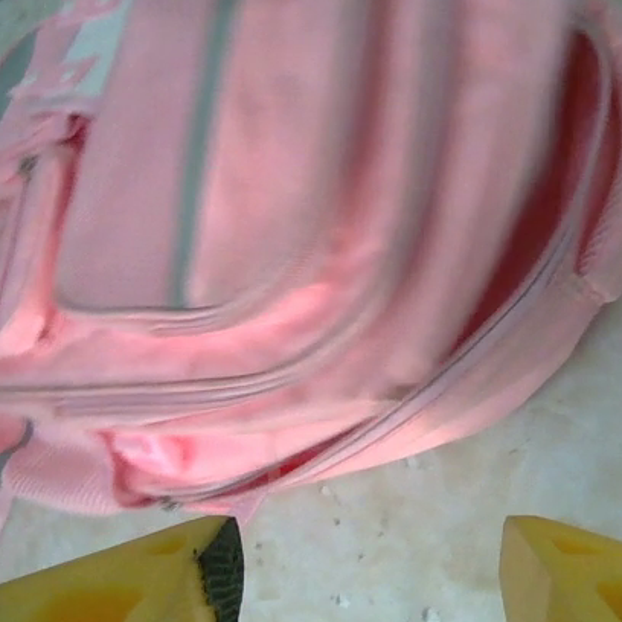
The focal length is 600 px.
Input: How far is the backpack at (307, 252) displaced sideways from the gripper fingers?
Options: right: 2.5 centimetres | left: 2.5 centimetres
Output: left: 2.5 centimetres
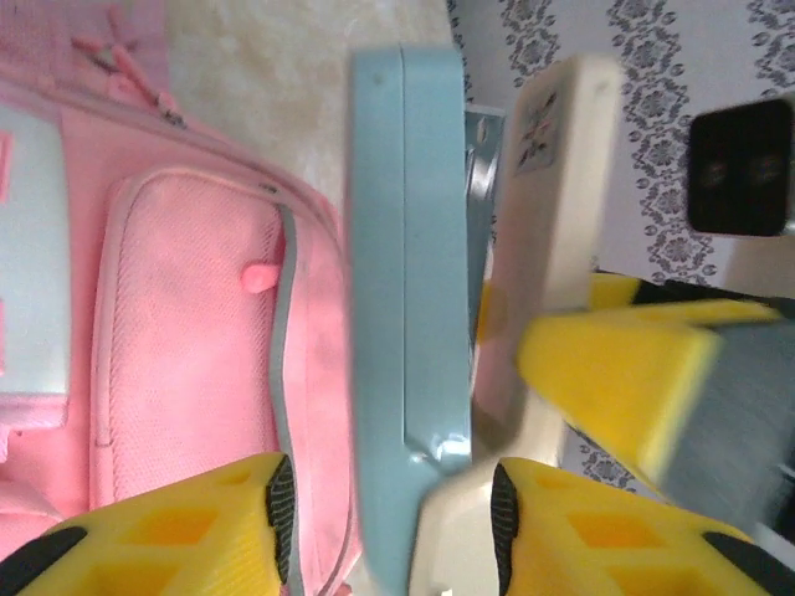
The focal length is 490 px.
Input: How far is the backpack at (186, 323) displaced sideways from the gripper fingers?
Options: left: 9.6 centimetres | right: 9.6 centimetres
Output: left: 9.6 centimetres
